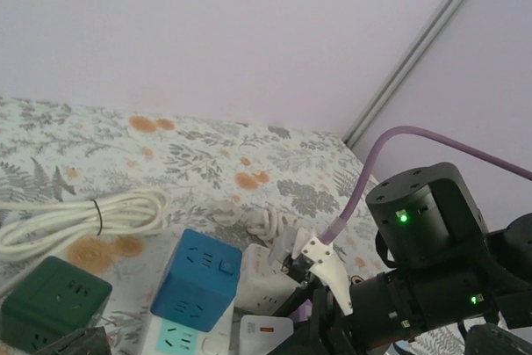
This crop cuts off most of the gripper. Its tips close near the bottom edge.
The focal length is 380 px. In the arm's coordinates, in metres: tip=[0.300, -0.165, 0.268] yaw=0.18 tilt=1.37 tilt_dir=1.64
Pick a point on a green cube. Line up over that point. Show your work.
Green cube: at (54, 305)
Going straight down, the gripper lands: below the picture
Error right in the picture ≈ -0.082 m
Error up in the picture ≈ 0.118 m
Picture right, in the arm's axes = (cos(yaw), sin(yaw)) = (cos(0.18), sin(0.18)) = (0.984, 0.179)
Picture up, in the arm's axes = (-sin(yaw), cos(yaw)) = (-0.179, 0.984)
Move = error right * picture right + error up * picture up = -0.082 * (0.984, 0.179) + 0.118 * (-0.179, 0.984) = (-0.102, 0.101) m
Goal = tip + move = (0.300, -0.165) + (-0.102, 0.101) = (0.198, -0.064) m
Length of the move = sqrt((-0.102)^2 + 0.101^2) = 0.144 m
Lined up already (within 0.02 m)? 0.144 >= 0.02, so no
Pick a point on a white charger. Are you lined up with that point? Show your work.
White charger: at (263, 329)
Going straight down, the gripper lands: below the picture
Error right in the picture ≈ 0.089 m
Error up in the picture ≈ 0.158 m
Picture right, in the arm's axes = (cos(yaw), sin(yaw)) = (cos(0.18), sin(0.18)) = (0.984, 0.179)
Picture up, in the arm's axes = (-sin(yaw), cos(yaw)) = (-0.179, 0.984)
Move = error right * picture right + error up * picture up = 0.089 * (0.984, 0.179) + 0.158 * (-0.179, 0.984) = (0.059, 0.171) m
Goal = tip + move = (0.300, -0.165) + (0.059, 0.171) = (0.359, 0.006) m
Length of the move = sqrt(0.059^2 + 0.171^2) = 0.181 m
Lined up (within 0.02 m)? 0.181 >= 0.02, so no
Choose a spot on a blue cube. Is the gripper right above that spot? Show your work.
Blue cube: at (197, 292)
Going straight down, the gripper lands: below the picture
Error right in the picture ≈ 0.013 m
Error up in the picture ≈ 0.152 m
Picture right, in the arm's axes = (cos(yaw), sin(yaw)) = (cos(0.18), sin(0.18)) = (0.984, 0.179)
Picture up, in the arm's axes = (-sin(yaw), cos(yaw)) = (-0.179, 0.984)
Move = error right * picture right + error up * picture up = 0.013 * (0.984, 0.179) + 0.152 * (-0.179, 0.984) = (-0.014, 0.152) m
Goal = tip + move = (0.300, -0.165) + (-0.014, 0.152) = (0.286, -0.013) m
Length of the move = sqrt((-0.014)^2 + 0.152^2) = 0.153 m
Lined up (within 0.02 m)? 0.153 >= 0.02, so no
